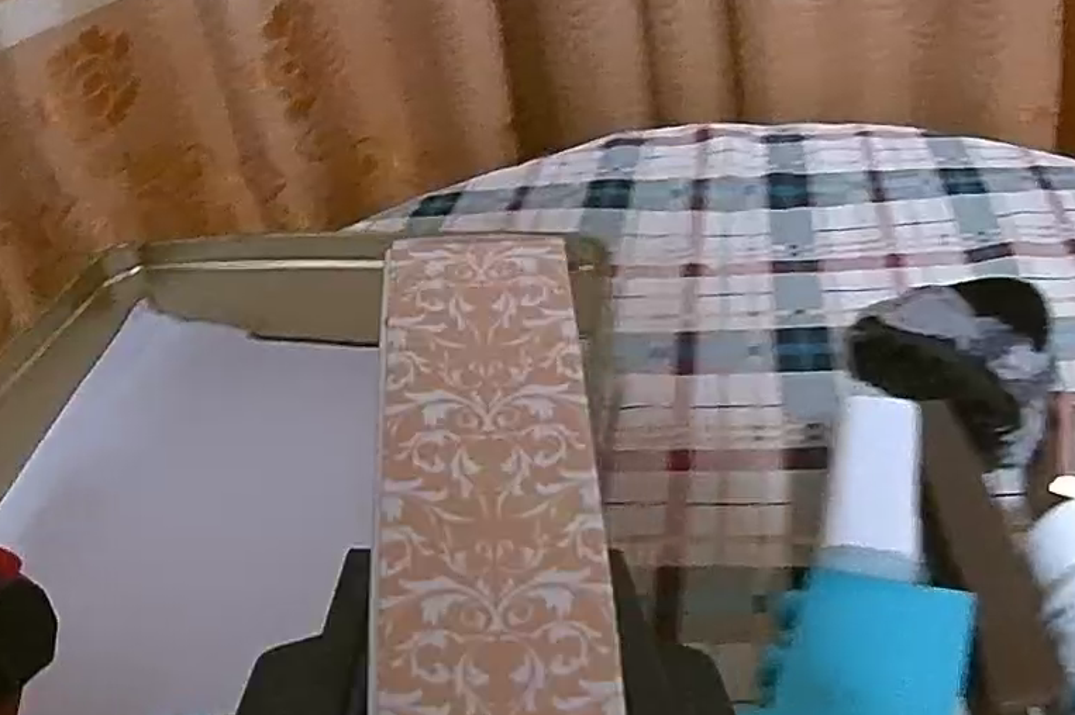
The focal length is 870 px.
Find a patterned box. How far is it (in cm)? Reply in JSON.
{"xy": [496, 510], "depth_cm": 9.2}
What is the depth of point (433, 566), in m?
0.088
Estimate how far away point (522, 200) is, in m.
0.396
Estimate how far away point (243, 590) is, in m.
0.229
